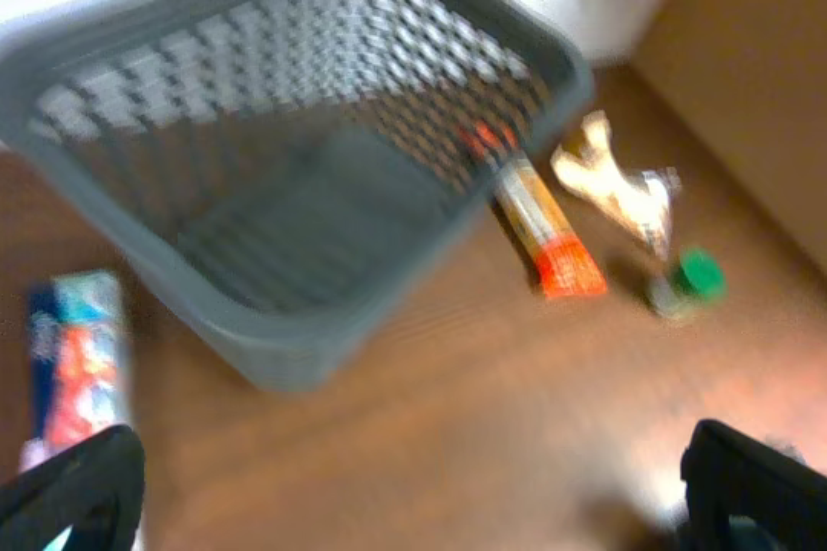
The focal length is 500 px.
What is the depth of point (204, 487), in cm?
46.0
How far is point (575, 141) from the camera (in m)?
0.797
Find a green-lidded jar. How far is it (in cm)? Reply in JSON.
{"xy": [688, 288], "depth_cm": 65.1}
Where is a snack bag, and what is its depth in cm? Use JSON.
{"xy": [573, 277], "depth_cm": 66.9}
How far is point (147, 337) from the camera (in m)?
0.514
